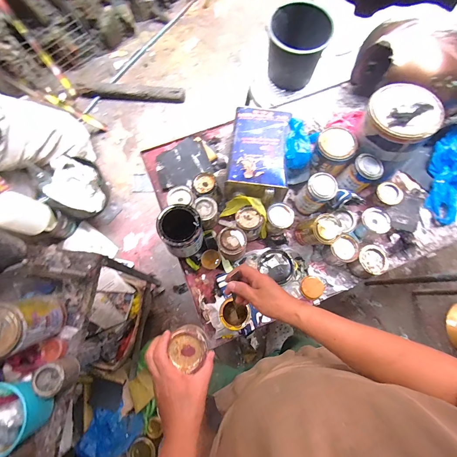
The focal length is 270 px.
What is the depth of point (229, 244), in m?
0.69
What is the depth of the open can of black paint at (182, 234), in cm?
69.1
